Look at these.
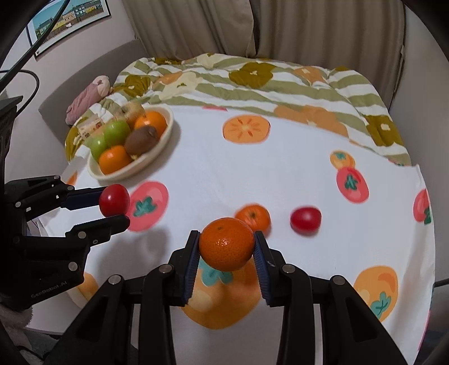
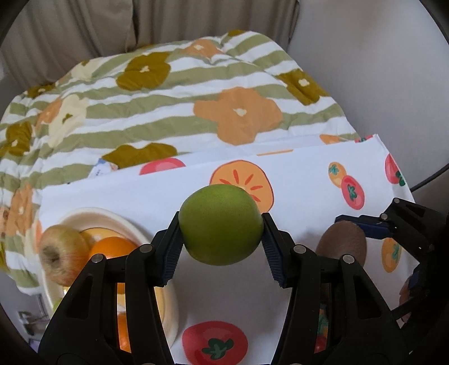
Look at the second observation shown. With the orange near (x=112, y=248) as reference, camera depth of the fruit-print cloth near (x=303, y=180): farther.
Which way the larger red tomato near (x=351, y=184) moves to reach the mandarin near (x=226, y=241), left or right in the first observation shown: left.
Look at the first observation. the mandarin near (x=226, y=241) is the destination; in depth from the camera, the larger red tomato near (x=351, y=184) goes closer
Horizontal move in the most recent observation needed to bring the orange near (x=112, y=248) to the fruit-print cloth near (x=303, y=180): right.
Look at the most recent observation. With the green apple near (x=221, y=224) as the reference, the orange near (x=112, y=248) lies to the left in the picture.
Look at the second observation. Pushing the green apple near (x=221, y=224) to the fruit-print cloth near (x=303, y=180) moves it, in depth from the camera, farther
